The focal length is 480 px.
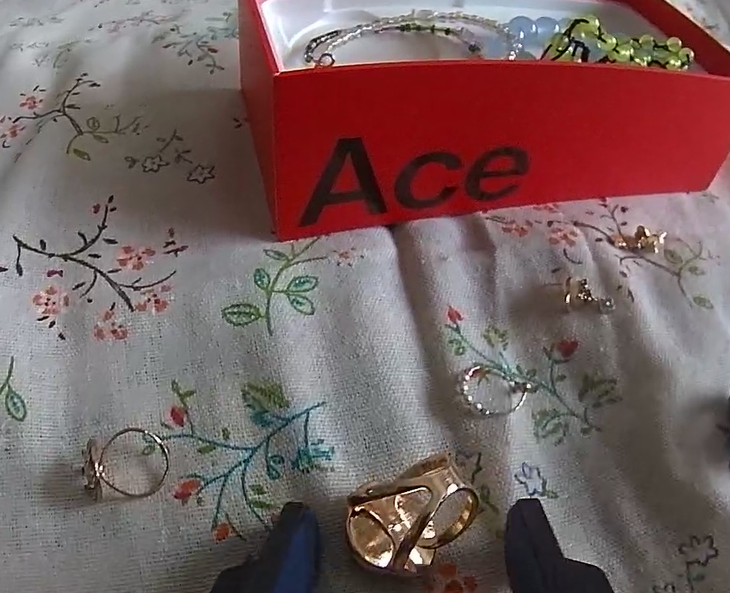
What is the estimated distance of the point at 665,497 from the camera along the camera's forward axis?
120mm

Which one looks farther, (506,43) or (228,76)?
(228,76)

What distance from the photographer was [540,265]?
16.9 cm

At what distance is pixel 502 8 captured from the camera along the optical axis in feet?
0.688

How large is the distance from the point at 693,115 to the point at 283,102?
0.139 m

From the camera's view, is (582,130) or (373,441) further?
(582,130)

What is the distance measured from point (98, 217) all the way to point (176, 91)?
76mm

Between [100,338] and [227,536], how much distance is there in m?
0.062

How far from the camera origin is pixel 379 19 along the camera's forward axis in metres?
0.193

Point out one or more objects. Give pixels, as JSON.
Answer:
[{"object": "gold ring", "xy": [413, 525]}]

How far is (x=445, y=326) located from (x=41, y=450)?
0.110 meters

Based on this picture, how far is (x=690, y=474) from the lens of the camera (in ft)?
0.400

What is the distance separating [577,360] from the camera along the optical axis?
150mm

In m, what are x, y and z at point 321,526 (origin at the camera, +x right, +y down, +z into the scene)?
(-0.010, 0.049, 0.115)

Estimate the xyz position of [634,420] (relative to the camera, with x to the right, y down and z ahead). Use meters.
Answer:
(0.070, 0.031, 0.135)

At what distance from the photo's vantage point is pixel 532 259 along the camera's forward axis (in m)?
0.170

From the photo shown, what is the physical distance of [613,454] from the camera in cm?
13.1

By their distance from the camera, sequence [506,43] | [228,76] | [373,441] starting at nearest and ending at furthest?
1. [373,441]
2. [506,43]
3. [228,76]
